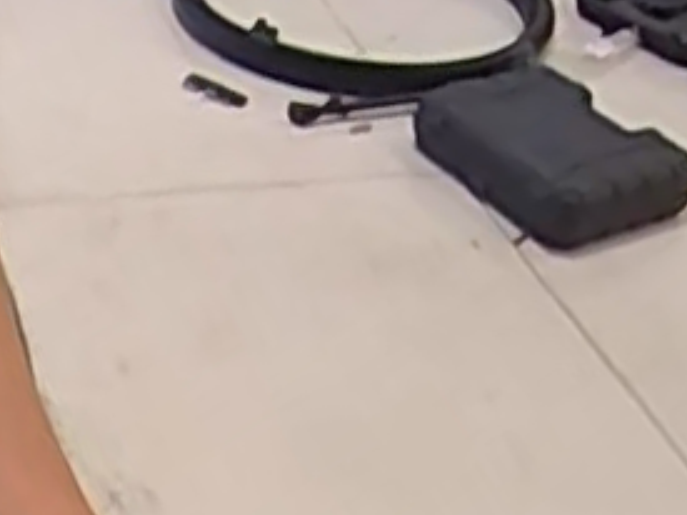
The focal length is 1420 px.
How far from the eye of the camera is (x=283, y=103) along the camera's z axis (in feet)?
5.11

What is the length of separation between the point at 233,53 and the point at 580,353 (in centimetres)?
58.5

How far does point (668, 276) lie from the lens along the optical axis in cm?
144.9

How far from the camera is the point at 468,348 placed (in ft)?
4.06

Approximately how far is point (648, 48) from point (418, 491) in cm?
82.7

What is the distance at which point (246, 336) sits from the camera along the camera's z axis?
1.31 metres

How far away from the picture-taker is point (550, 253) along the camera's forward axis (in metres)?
1.39

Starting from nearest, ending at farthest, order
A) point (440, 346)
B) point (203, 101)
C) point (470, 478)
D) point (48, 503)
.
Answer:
1. point (48, 503)
2. point (470, 478)
3. point (440, 346)
4. point (203, 101)

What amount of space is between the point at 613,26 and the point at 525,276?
21.30 inches

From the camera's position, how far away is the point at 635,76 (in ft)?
5.69

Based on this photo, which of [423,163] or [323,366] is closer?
[323,366]

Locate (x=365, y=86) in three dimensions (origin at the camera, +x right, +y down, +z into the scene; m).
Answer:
(0.023, -0.188, 1.593)

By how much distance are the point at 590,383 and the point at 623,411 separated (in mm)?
36

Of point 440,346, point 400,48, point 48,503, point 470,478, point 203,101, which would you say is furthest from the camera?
point 400,48

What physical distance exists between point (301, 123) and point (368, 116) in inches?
2.85

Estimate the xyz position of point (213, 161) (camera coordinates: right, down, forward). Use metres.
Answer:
(-0.137, -0.101, 1.497)

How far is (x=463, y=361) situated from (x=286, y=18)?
0.62m

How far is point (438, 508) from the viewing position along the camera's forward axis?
1126 mm

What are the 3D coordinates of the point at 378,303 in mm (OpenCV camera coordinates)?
(31, 42, 1308)

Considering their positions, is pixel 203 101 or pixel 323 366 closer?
pixel 323 366

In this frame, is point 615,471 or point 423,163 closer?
point 615,471

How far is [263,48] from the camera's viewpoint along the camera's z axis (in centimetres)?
162.8

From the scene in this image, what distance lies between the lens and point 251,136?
152.6 cm
